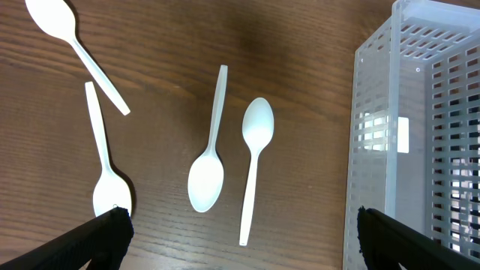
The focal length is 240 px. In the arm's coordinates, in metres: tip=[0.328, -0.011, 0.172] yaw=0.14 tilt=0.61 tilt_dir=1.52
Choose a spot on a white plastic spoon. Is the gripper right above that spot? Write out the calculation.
White plastic spoon: pixel (50, 11)
Spot straight below the gripper: (219, 187)
Offset right in the picture: about -0.193 m
Offset up in the picture: about 0.193 m
Picture right, in the arm's axes = (cos(yaw), sin(yaw)) = (cos(0.14), sin(0.14)) = (0.990, 0.140)
Picture up, in the arm's axes = (-sin(yaw), cos(yaw)) = (-0.140, 0.990)
Move = offset right * picture right + offset up * picture up = -0.193 * (0.990, 0.140) + 0.193 * (-0.140, 0.990) = (-0.218, 0.164) m
New position = tip + move = (0.328, -0.011) + (-0.218, 0.164) = (0.110, 0.153) m
Length of the move = sqrt((-0.218)^2 + 0.164^2) = 0.273 m
Lined up (within 0.02 m)? 0.273 >= 0.02, so no
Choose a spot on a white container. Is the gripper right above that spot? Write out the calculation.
White container: pixel (414, 168)
Spot straight below the gripper: (219, 187)
Offset right in the picture: about 0.246 m
Offset up in the picture: about 0.024 m
Picture right, in the arm's axes = (cos(yaw), sin(yaw)) = (cos(0.14), sin(0.14)) = (0.990, 0.140)
Picture up, in the arm's axes = (-sin(yaw), cos(yaw)) = (-0.140, 0.990)
Move = offset right * picture right + offset up * picture up = 0.246 * (0.990, 0.140) + 0.024 * (-0.140, 0.990) = (0.240, 0.058) m
New position = tip + move = (0.328, -0.011) + (0.240, 0.058) = (0.568, 0.047) m
Length of the move = sqrt(0.240^2 + 0.058^2) = 0.247 m
Lined up (within 0.02 m)? 0.247 >= 0.02, so no
